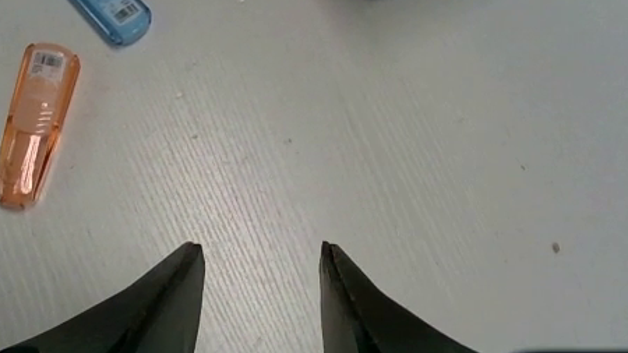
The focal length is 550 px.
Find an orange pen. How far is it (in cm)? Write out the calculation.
Location: (49, 70)
Edges: (10, 208), (56, 44)
Apparent size = sqrt((56 - 10)**2 + (208 - 44)**2) = 170 px
Actual size ~ 8.6 cm
Distance from the camera = focal length * actual size / apparent size = 550 * 8.6 / 170 = 27.8 cm
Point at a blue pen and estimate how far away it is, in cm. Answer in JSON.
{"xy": [110, 6], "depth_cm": 29.0}
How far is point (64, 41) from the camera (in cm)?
29.4
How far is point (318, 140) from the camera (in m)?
0.322
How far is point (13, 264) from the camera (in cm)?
26.6
